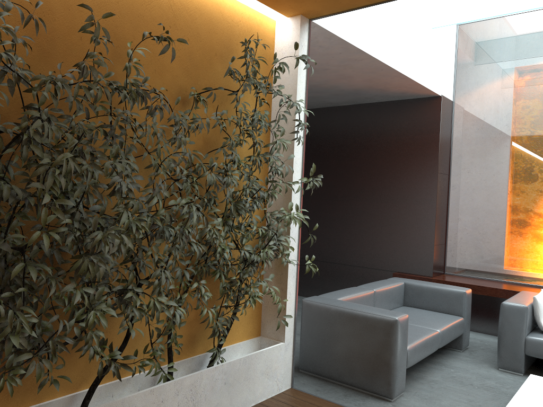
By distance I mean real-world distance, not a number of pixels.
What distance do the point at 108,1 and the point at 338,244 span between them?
515 centimetres

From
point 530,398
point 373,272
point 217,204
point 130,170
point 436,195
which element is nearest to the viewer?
point 130,170

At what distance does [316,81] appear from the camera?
5.75 meters

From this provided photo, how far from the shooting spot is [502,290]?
5581 millimetres

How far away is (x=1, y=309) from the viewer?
1.85 m

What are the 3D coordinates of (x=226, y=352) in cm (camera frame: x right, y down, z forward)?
(-34, 112, 354)

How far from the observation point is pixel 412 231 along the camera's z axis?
6.39 metres

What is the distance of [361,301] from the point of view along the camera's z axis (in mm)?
4591

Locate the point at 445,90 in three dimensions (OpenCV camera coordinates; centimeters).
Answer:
(233, -152, 631)

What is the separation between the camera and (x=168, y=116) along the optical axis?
3.06 m

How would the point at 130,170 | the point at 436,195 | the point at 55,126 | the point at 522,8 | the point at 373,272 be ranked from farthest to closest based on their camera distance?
1. the point at 373,272
2. the point at 436,195
3. the point at 522,8
4. the point at 130,170
5. the point at 55,126

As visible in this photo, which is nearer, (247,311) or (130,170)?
(130,170)

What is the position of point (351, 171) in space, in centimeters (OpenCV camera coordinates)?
(119, -48, 700)

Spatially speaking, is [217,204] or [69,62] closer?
[69,62]

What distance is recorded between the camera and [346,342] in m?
3.88

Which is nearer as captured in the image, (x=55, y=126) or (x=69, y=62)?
(x=55, y=126)

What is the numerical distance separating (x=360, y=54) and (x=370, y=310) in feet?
8.10

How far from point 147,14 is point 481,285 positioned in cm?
489

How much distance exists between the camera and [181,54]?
311cm

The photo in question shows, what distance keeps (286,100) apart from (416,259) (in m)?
3.54

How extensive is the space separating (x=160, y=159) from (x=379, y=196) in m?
4.47

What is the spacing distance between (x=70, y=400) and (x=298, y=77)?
2.71 metres

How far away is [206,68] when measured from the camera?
329cm
